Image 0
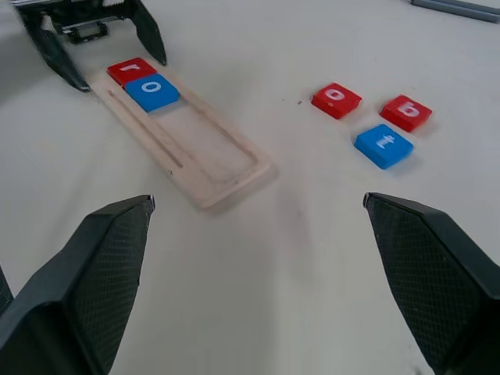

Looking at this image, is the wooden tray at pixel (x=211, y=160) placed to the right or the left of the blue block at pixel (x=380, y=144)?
left
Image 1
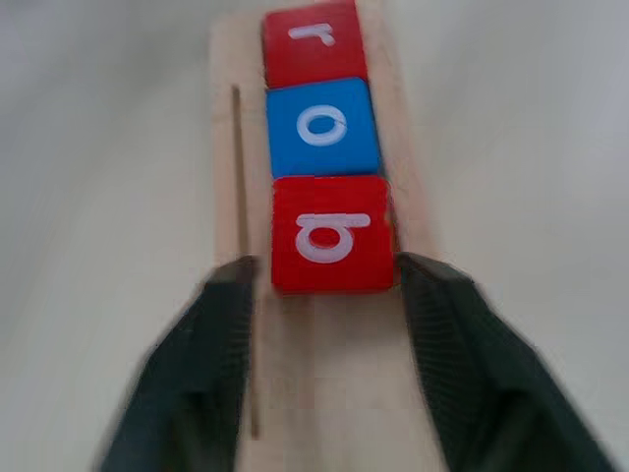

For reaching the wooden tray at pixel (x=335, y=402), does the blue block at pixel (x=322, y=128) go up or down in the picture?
down
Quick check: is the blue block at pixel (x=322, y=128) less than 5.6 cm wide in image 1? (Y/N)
Y
